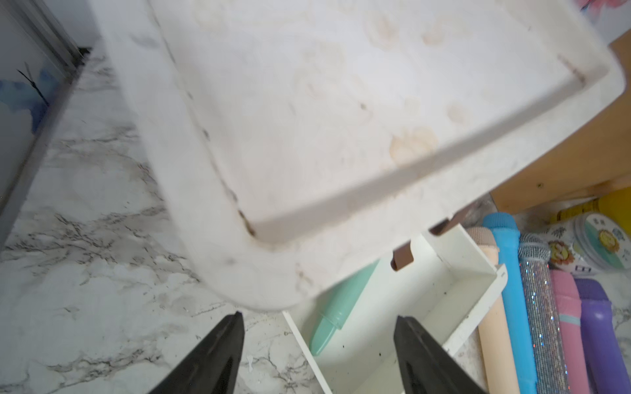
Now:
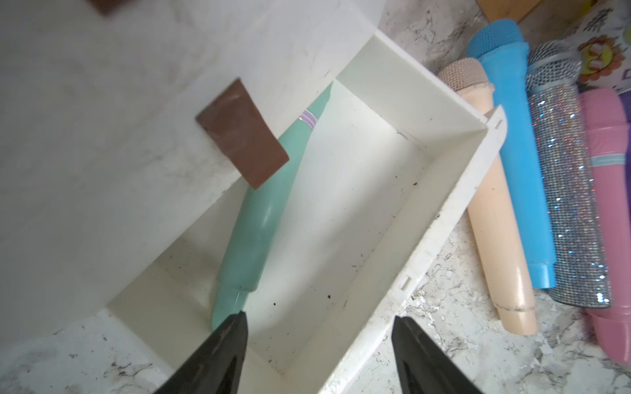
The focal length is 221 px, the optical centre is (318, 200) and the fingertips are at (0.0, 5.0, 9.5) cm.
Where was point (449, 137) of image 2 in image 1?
[471, 271]
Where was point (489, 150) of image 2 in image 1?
[497, 289]
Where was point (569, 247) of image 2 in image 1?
[545, 373]
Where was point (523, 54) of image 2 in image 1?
[516, 236]
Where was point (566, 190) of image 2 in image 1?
[542, 330]
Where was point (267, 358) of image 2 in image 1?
[331, 387]
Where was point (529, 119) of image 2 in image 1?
[519, 275]
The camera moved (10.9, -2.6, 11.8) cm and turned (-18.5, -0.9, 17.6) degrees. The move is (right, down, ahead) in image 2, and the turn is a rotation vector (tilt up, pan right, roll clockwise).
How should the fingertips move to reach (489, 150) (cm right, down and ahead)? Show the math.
Same point in image 1: (497, 289)
Lens distortion: small, but non-square pixels can throw off triangulation
Depth ≈ 14.1 cm
Right of the camera ≈ 11.0 cm
Down from the camera ≈ -3.0 cm
From the fingertips = (right, down, depth) - fingertips = (11.0, -3.0, 14.1) - (0.0, 5.0, 9.5) = (11.0, -8.0, 4.6) cm
Would closing now pinch that exact spot? no
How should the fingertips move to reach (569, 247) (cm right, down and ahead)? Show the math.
Same point in image 1: (545, 373)
Lens distortion: small, but non-square pixels can throw off triangulation
Depth ≈ 19.0 cm
Right of the camera ≈ 21.7 cm
Down from the camera ≈ 3.7 cm
From the fingertips = (right, down, depth) - fingertips = (21.7, 3.7, 19.0) - (0.0, 5.0, 9.5) = (21.7, -1.3, 9.5) cm
Would closing now pinch that exact spot? no
